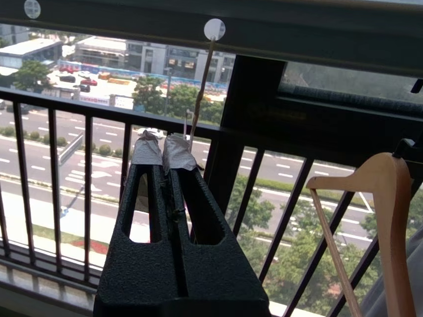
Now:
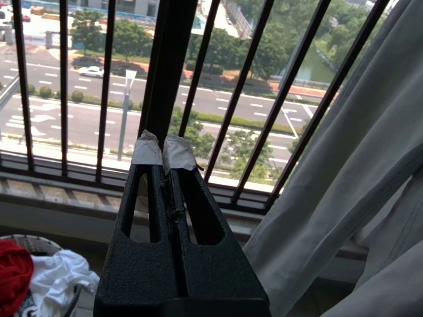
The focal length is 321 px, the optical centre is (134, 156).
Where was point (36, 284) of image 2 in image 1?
out of view
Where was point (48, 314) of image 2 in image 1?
out of view
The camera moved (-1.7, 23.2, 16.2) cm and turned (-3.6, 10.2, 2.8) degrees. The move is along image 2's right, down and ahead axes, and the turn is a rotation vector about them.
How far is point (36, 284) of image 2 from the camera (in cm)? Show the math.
Same point in image 1: out of view, so can't triangulate
Depth by eye ~ 78.6 cm
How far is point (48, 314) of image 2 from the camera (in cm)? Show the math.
Same point in image 1: out of view, so can't triangulate
Depth by eye ~ 72.8 cm
